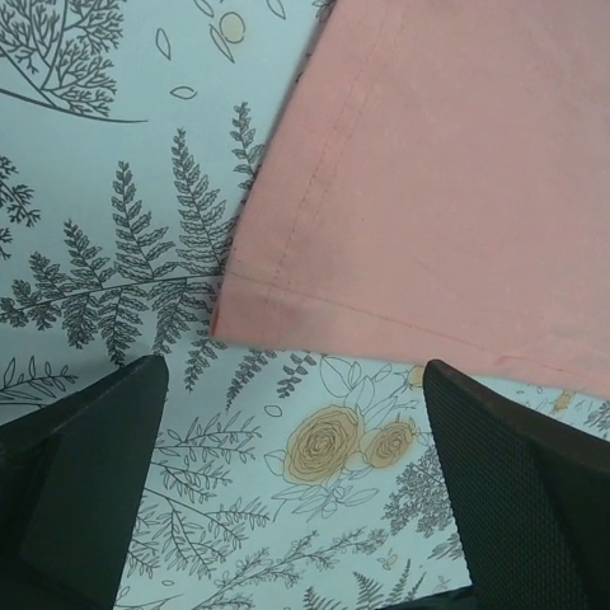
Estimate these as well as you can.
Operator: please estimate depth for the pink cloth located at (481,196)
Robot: About 20.1 cm.
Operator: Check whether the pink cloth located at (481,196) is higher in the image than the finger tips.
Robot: Yes.
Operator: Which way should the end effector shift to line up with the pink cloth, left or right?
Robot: Right.
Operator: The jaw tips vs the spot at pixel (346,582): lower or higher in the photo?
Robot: Higher.
